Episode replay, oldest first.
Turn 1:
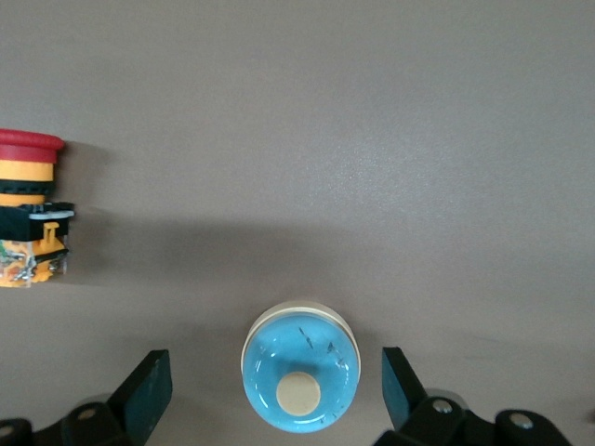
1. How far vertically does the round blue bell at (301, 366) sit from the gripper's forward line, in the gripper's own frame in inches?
0.2 inches down relative to the gripper axis.
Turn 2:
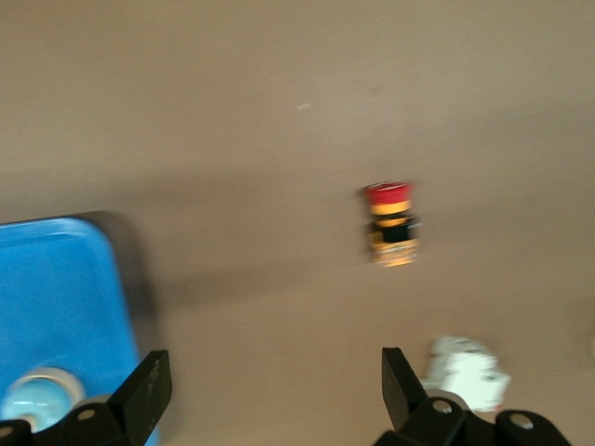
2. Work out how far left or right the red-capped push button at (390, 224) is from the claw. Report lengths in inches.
It's 3.9 inches right.
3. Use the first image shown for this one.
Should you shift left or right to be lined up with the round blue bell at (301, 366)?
I'm going with right.
